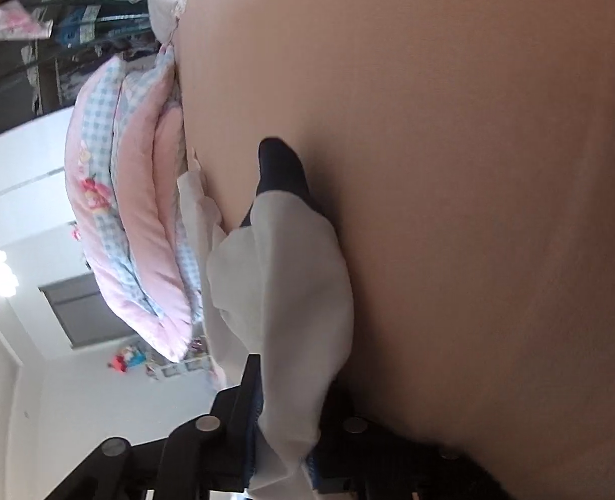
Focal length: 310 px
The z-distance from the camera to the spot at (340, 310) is 7.7 cm.
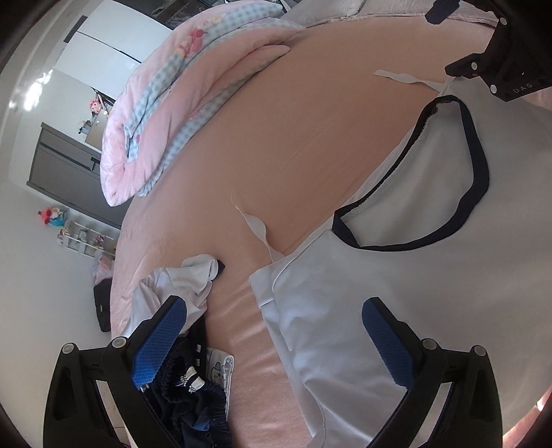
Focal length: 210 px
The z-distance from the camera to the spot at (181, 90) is 49.5 cm.
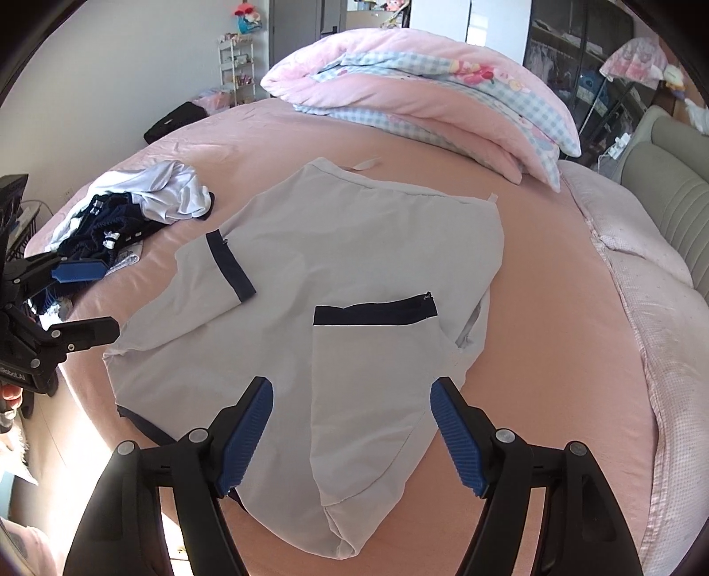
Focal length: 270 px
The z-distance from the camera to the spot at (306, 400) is 20.0 cm.
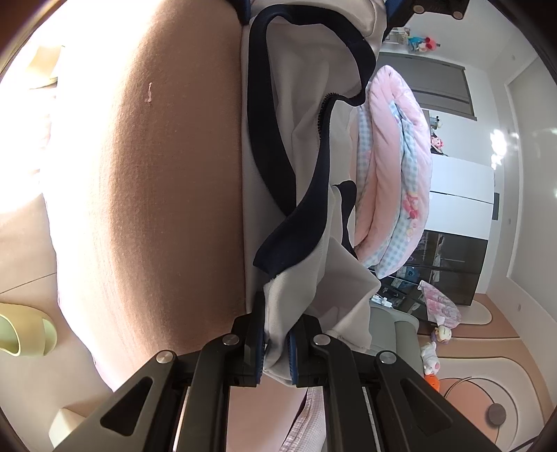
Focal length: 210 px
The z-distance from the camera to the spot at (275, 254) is 8.9 cm.
